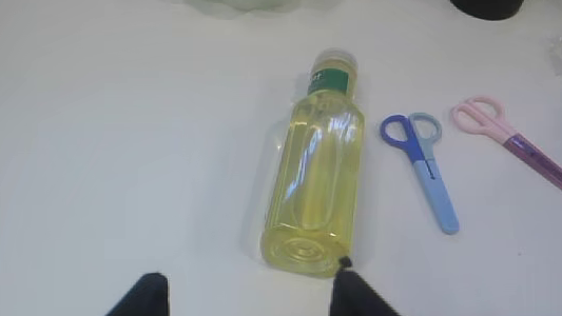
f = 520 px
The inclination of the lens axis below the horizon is 51°.
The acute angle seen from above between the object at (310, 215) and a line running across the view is 80°.
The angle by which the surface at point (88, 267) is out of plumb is 90°.
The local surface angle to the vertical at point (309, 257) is 4°.
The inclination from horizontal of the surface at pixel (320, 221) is 13°.
